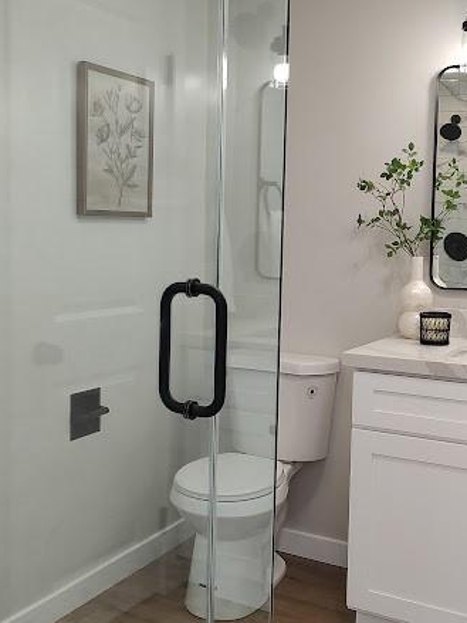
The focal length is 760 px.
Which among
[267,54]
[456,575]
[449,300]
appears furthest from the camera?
[449,300]

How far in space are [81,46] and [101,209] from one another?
39 centimetres

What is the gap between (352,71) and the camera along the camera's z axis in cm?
299

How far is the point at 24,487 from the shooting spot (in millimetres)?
1941

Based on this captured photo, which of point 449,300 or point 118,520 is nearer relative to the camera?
point 118,520

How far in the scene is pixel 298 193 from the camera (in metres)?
3.14

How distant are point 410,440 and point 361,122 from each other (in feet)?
4.25

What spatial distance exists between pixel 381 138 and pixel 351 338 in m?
0.80

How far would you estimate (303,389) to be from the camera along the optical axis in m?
2.94

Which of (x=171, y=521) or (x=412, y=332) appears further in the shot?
(x=412, y=332)

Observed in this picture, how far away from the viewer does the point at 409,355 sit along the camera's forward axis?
2424mm

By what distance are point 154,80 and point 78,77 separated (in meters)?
0.22

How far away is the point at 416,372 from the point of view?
7.80 feet

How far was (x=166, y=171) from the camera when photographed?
1.65 m

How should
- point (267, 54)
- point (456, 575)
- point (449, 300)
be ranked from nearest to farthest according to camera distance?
point (267, 54) < point (456, 575) < point (449, 300)

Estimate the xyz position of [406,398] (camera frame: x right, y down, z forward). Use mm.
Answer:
(548, 273, 2412)

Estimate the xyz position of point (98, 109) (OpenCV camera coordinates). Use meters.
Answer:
(-0.31, -0.47, 1.75)

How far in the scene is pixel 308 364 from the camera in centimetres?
293

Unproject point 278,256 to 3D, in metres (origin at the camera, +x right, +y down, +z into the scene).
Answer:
(0.10, -0.13, 1.73)

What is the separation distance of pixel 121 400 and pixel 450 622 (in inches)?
51.9

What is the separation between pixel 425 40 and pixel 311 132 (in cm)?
56

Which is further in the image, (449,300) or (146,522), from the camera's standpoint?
(449,300)

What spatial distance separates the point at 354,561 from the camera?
2520 mm
